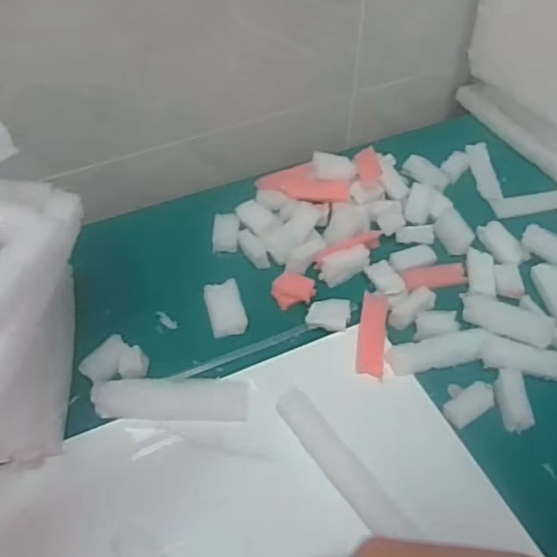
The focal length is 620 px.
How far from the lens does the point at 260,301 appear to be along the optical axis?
2.209 ft

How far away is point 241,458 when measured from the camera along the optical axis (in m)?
0.543

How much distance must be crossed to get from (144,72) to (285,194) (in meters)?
0.211

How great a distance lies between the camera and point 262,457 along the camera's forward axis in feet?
1.788

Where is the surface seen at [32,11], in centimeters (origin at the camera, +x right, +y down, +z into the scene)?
(-23.5, -25.6, 61.7)

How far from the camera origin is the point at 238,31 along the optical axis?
2.423 ft

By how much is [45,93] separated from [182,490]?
42.8 centimetres

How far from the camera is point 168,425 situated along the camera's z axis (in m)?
0.569

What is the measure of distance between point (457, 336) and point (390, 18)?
1.457 ft

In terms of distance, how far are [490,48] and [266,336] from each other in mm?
525

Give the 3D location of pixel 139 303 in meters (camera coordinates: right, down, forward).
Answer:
(-0.146, 0.027, 0.673)

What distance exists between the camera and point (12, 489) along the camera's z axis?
540mm

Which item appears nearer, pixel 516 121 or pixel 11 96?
pixel 11 96

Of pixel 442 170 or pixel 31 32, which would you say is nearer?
pixel 31 32

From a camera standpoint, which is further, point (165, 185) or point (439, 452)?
point (165, 185)

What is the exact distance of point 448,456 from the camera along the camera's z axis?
550 millimetres

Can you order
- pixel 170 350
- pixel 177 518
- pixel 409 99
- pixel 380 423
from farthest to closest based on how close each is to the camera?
pixel 409 99
pixel 170 350
pixel 380 423
pixel 177 518

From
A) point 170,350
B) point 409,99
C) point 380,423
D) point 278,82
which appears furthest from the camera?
point 409,99

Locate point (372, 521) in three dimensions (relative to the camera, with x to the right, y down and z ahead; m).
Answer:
(0.078, 0.200, 0.507)

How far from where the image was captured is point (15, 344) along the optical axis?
1.467 ft

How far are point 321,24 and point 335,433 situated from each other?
50.8 cm

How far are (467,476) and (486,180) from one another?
440 mm

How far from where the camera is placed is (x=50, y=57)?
650 millimetres
